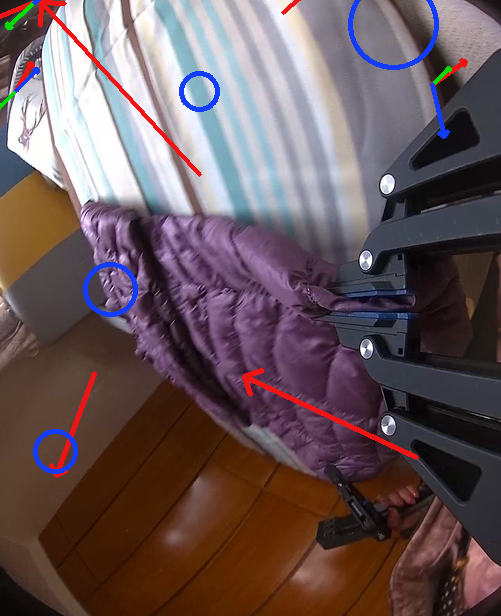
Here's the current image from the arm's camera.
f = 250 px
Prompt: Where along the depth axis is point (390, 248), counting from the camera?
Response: Somewhere near 2.7 in.

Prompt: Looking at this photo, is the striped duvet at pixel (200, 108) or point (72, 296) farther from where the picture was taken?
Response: That would be point (72, 296).

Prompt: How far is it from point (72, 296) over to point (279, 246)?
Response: Estimated: 45.8 in.

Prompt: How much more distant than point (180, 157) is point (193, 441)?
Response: Approximately 44.1 in.

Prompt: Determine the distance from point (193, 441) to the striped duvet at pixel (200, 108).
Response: approx 60.8 in

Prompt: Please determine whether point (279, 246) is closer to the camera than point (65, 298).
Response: yes

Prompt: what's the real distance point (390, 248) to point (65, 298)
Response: Around 48.8 in.

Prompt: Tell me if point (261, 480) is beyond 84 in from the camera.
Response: no

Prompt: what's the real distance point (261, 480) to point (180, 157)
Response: Estimated: 51.4 in.

